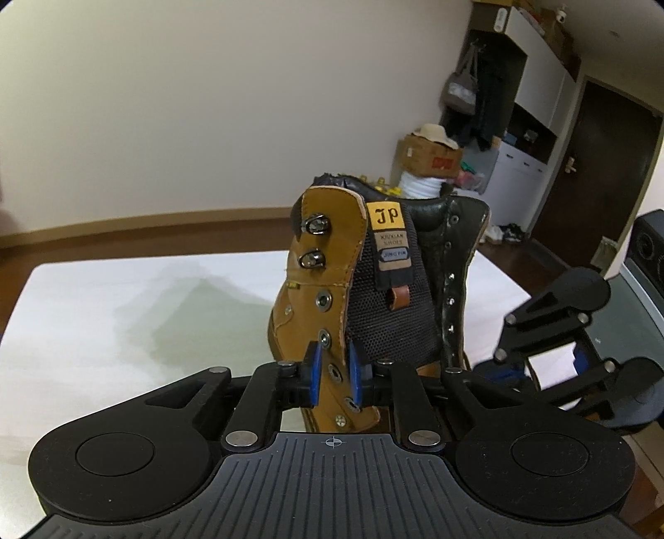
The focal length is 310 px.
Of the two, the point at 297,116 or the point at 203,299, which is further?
the point at 297,116

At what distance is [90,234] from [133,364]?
1.742 m

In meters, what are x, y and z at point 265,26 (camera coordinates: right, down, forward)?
(-0.349, -1.308, 1.224)

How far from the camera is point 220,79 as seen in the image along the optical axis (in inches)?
52.00

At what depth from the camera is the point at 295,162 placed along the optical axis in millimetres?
1861

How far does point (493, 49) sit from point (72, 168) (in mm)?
3012

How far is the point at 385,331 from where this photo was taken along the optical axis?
19.3 centimetres

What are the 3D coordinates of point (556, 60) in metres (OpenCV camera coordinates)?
(2.129, -2.049, 1.831)

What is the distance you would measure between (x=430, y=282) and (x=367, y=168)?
2072 millimetres

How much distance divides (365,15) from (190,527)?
2104 millimetres

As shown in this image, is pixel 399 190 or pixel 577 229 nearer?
pixel 399 190

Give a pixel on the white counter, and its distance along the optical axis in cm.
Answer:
(145, 299), 30.8 cm

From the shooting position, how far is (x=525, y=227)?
10.390 feet

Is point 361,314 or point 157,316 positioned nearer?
point 361,314

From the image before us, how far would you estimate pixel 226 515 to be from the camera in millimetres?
42

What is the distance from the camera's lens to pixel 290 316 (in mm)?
191

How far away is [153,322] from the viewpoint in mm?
285

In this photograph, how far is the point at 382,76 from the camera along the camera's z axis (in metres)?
1.715
